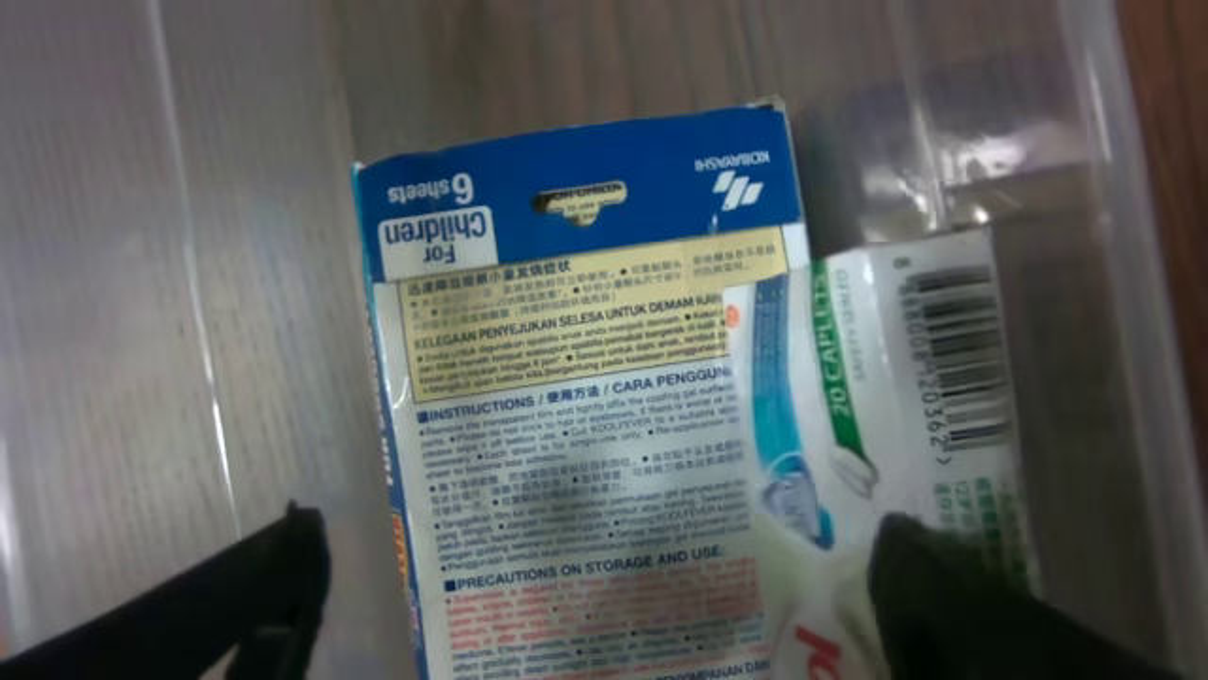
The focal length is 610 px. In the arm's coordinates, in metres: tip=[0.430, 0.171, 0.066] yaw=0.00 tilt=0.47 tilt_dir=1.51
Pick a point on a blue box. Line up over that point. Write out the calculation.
Blue box: at (569, 416)
Where the gripper would land: (592, 501)
Offset right in the picture ≈ -0.005 m
Offset up in the picture ≈ 0.019 m
Picture right, in the arm's axes = (cos(yaw), sin(yaw)) = (cos(0.00), sin(0.00)) = (1.000, 0.000)
Picture up, in the arm's axes = (-sin(yaw), cos(yaw)) = (0.000, 1.000)
Move = offset right × picture right + offset up × picture up = -0.005 × (1.000, 0.000) + 0.019 × (0.000, 1.000) = (-0.005, 0.019) m
Target = tip + move = (0.430, 0.171) + (-0.005, 0.019) = (0.425, 0.190) m
Length of the move = √((-0.005)² + 0.019²) = 0.01965 m
Lined up to begin with (within 0.02 m)? 0.01965 < 0.02, so yes
